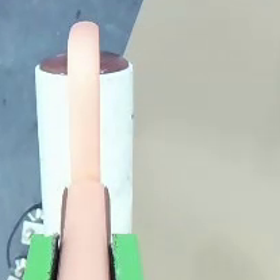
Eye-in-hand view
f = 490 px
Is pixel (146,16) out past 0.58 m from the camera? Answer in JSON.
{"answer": false}

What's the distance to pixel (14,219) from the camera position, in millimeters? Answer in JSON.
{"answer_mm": 1325}

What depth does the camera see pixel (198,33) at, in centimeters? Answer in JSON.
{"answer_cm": 37.2}

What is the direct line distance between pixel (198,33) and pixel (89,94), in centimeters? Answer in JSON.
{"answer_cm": 21.7}

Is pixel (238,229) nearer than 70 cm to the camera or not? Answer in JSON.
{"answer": true}

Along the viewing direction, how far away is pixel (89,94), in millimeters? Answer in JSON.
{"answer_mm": 175}

